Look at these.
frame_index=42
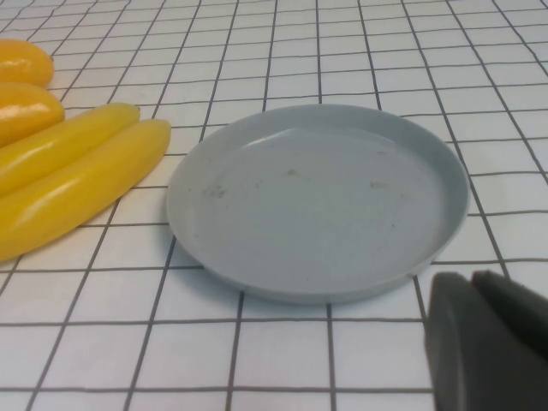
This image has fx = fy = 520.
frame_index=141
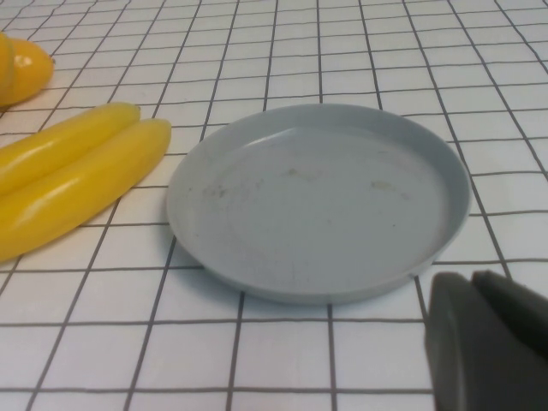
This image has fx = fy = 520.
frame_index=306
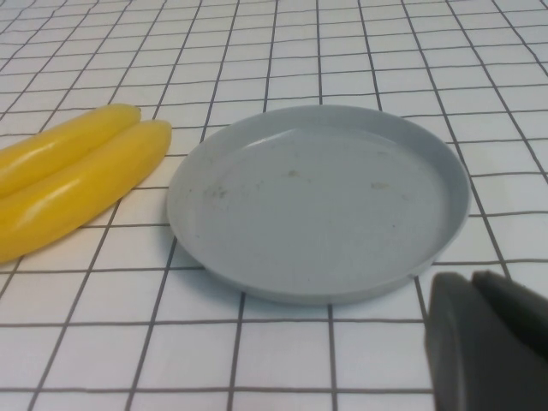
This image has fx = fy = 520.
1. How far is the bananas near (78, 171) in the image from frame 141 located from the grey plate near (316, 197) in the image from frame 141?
16.0 centimeters.
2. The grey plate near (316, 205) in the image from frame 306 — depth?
34.9 centimeters.
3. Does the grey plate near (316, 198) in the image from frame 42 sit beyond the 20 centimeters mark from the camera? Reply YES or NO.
YES.
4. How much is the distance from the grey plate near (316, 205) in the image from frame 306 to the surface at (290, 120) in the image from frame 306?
9.7 centimeters.
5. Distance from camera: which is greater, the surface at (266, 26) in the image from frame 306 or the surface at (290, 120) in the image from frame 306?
The surface at (266, 26) in the image from frame 306.
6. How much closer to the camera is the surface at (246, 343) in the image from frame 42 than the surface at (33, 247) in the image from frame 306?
5.5 centimeters.
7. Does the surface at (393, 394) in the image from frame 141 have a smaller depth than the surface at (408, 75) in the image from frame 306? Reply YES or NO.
YES.
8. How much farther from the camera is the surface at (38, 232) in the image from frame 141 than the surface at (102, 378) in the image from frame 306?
5.6 centimeters.
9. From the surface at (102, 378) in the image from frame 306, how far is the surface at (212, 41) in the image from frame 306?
41.2 centimeters.
